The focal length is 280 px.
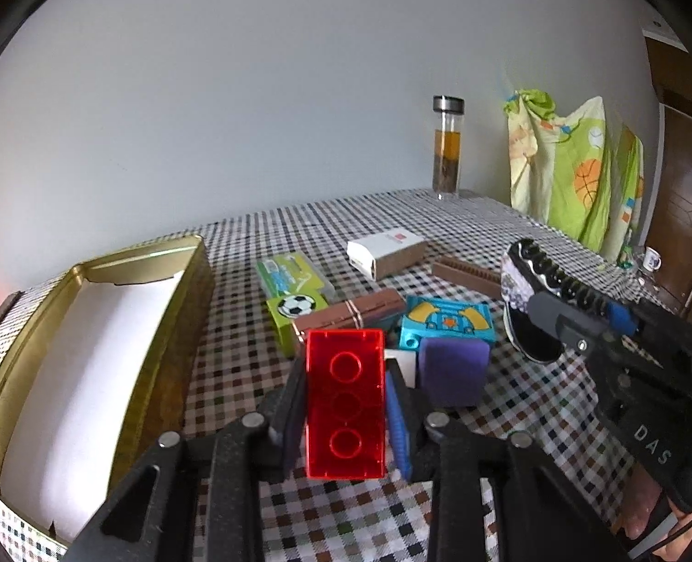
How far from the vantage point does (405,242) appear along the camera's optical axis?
0.934 feet

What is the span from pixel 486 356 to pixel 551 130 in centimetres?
74.9

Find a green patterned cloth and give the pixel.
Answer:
(578, 175)

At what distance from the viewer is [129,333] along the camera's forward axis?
19.4cm

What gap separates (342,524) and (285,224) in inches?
15.04

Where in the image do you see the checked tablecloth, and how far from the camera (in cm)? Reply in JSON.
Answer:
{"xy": [514, 414], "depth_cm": 13.7}

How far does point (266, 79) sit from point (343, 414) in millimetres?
481

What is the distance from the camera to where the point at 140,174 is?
1.162 ft

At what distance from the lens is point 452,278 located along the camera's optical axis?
26.5cm

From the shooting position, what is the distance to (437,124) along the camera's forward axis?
466 millimetres

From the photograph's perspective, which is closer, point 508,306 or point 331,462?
point 331,462

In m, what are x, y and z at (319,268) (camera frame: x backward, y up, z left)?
(-0.291, 0.013, 0.027)

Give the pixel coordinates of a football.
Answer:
(295, 313)

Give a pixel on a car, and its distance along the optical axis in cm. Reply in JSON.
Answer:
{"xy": [449, 324], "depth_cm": 16.8}

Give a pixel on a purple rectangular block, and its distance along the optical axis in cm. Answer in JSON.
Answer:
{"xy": [452, 372], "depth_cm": 13.7}

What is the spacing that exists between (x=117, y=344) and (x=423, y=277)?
0.977ft

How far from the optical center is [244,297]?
0.25 meters

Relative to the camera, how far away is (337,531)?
90mm

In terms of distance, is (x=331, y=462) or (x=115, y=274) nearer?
(x=331, y=462)

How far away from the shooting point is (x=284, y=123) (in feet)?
1.35

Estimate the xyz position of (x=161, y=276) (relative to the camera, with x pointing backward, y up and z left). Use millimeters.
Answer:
(-271, 7, 210)

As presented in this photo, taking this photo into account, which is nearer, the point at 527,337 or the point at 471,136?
the point at 527,337

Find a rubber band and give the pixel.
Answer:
(354,315)
